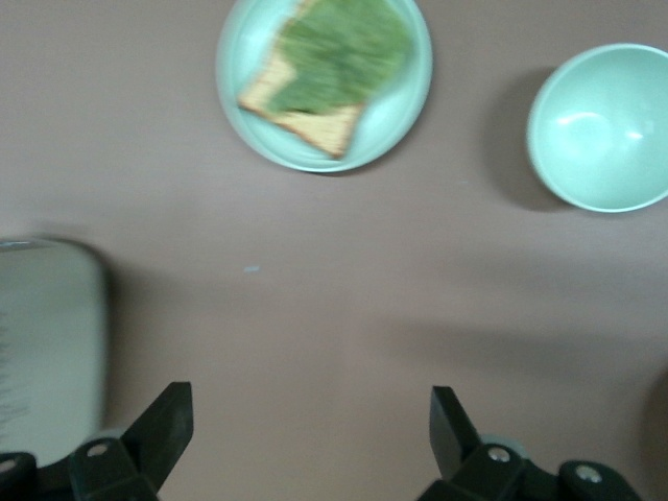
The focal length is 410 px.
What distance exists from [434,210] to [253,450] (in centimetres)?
33.2

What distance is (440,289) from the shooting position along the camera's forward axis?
412mm

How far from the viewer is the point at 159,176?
438 millimetres

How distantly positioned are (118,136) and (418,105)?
1.054 ft

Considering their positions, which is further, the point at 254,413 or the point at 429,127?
the point at 254,413

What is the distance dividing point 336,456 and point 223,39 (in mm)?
460

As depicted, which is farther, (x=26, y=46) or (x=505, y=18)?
(x=26, y=46)

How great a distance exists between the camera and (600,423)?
404 mm

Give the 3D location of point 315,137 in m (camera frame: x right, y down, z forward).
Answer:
(-0.021, -0.114, 0.392)

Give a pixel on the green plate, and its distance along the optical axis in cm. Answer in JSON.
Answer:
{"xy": [240, 94], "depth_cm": 40.2}

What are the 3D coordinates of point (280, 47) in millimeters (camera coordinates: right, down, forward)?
(-55, -199, 386)

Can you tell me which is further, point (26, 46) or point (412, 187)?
point (26, 46)

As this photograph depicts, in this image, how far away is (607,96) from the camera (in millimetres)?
362

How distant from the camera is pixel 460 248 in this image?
40.5 cm

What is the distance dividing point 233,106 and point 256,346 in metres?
0.251

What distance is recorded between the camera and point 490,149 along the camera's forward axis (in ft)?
1.289

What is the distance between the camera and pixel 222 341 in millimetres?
447

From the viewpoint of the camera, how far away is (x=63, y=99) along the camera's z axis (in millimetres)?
443
